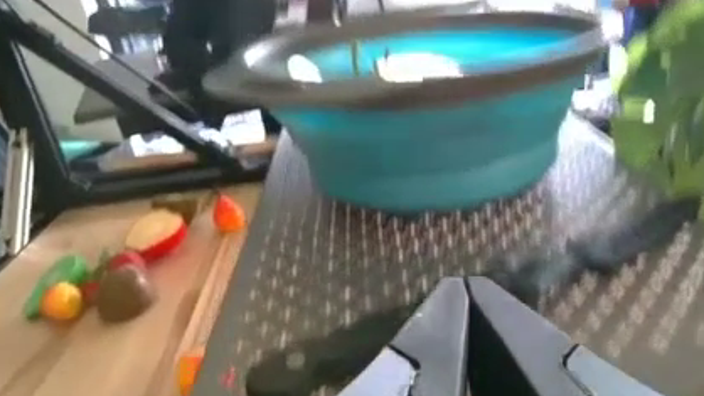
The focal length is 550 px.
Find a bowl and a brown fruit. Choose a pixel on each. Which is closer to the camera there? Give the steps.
Bowl: pixel (418, 98), depth ≈ 20.6 cm
Brown fruit: pixel (127, 288), depth ≈ 46.2 cm
Comparison: 20.6 < 46.2
Answer: bowl
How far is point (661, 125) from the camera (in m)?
0.301
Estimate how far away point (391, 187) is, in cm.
25.8
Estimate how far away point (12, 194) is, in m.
0.612
